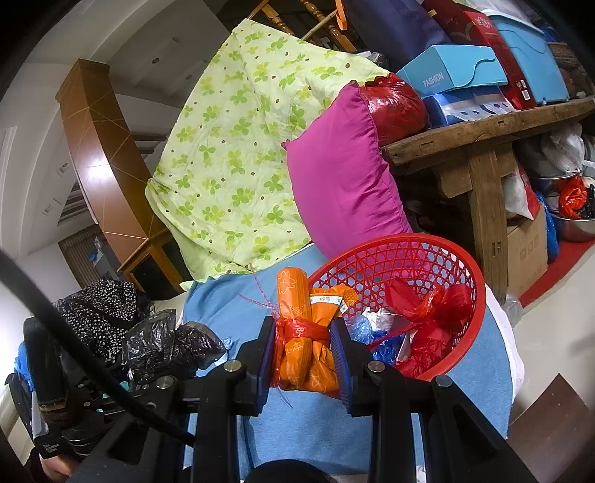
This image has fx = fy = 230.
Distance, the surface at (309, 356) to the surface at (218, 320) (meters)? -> I'd say 0.718 m.
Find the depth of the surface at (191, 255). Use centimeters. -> 131.3 cm from the camera.
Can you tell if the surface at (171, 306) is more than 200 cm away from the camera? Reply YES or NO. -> NO.
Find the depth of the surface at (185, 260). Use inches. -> It's about 52.3 in away.
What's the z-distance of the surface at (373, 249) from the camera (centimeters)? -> About 33.7 cm from the camera.
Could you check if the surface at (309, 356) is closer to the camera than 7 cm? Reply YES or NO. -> NO.
